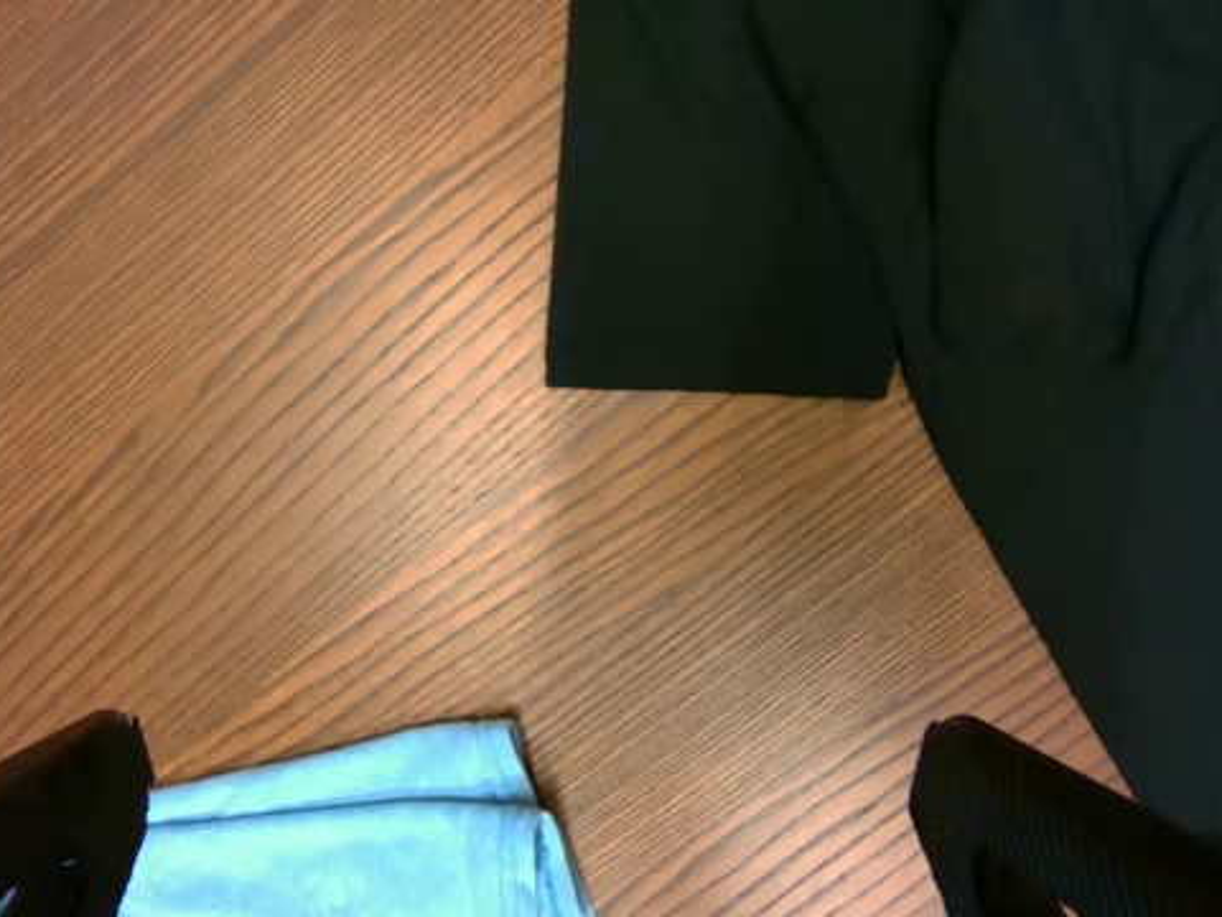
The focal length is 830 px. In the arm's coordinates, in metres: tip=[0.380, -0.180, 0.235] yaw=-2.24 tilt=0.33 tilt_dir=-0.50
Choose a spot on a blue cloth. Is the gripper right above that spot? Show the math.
Blue cloth: at (398, 826)
Spot straight below the gripper: (565, 477)
Error right in the image: about -0.070 m
Error up in the image: about -0.153 m
Image right, in the arm's axes = (cos(yaw), sin(yaw)) = (cos(-2.24), sin(-2.24)) = (-0.620, -0.784)
Image up, in the arm's axes = (-sin(yaw), cos(yaw)) = (0.784, -0.620)
Move = error right * image right + error up * image up = -0.070 * (-0.620, -0.784) + (-0.153) * (0.784, -0.620) = (-0.077, 0.150) m
New position = tip + move = (0.380, -0.180) + (-0.077, 0.150) = (0.303, -0.030) m
Length of the move = sqrt((-0.077)^2 + 0.150^2) = 0.169 m
Lined up (within 0.02 m)? 0.169 >= 0.02, so no
